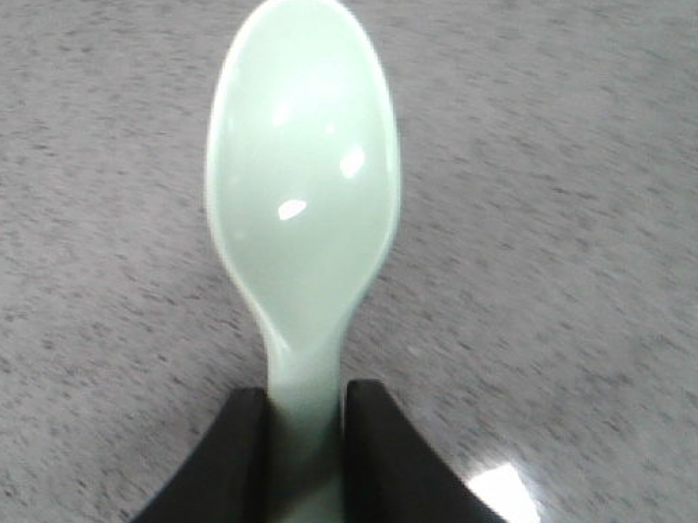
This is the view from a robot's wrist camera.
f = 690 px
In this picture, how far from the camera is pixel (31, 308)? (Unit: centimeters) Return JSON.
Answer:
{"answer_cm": 28.9}
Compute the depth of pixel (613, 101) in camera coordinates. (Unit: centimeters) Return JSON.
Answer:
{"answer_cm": 31.8}
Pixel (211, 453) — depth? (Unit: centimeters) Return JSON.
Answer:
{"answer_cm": 9.1}
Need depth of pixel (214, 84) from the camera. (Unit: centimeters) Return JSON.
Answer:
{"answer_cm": 32.0}
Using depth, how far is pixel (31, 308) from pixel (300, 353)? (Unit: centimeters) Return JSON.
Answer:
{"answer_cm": 21.4}
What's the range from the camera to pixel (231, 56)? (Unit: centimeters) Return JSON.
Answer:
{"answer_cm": 11.4}
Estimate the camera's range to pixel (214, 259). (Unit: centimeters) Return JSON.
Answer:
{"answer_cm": 29.7}
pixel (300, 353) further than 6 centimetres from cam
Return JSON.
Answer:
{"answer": true}
